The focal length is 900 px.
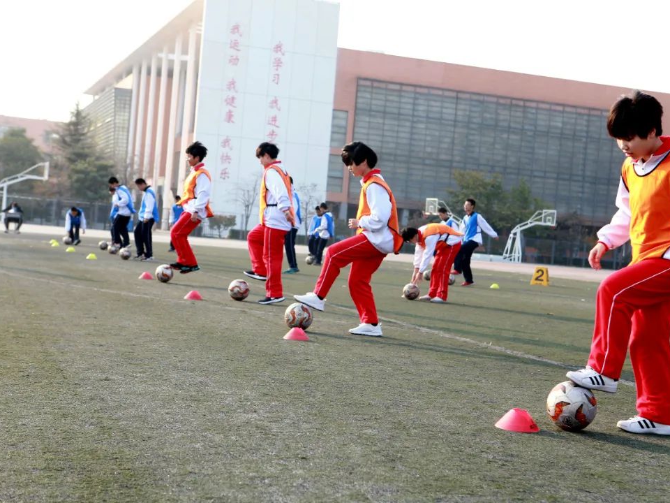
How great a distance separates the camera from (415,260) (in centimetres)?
1654

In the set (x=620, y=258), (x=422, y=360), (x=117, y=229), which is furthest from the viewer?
(x=620, y=258)

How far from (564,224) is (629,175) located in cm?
7628

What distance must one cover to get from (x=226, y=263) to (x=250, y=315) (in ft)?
47.7

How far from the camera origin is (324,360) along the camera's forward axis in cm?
670

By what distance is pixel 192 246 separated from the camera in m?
39.4

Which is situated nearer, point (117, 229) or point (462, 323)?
point (462, 323)

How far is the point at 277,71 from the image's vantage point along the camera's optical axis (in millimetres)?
70718

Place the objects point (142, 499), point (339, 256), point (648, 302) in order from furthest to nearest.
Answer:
point (339, 256) > point (648, 302) > point (142, 499)

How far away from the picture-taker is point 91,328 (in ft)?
25.5

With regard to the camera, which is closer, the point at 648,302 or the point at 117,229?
the point at 648,302

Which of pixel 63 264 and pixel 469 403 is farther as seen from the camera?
pixel 63 264

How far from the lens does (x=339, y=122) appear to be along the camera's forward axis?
77505mm

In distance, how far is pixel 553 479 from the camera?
3.60m

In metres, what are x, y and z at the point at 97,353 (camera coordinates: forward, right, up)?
(6.39, -1.69, -0.73)

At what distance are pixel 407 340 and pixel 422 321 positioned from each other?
2.29 m

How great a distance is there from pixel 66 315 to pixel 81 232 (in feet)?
138

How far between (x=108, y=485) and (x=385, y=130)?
252ft

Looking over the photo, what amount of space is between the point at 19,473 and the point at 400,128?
253 ft

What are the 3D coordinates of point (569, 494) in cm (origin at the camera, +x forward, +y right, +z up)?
(339, 89, -92)

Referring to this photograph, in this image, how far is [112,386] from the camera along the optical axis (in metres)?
5.17

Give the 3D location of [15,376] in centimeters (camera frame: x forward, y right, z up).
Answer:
(535, -189, -74)

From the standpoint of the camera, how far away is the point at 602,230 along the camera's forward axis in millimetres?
4850
